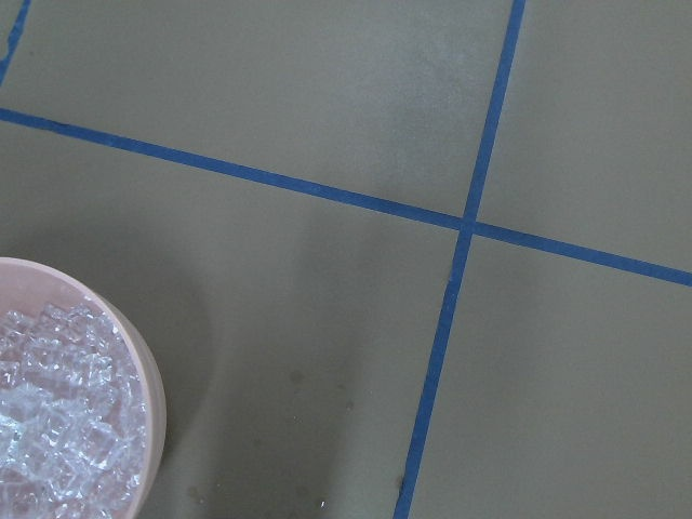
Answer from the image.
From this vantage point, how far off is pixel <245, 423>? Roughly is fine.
0.36 m
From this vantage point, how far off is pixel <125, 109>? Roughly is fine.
0.40 m
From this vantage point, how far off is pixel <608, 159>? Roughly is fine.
0.38 m
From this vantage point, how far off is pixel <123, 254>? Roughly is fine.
0.38 m
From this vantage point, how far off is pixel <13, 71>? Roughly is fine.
0.41 m
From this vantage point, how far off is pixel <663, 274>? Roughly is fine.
0.37 m
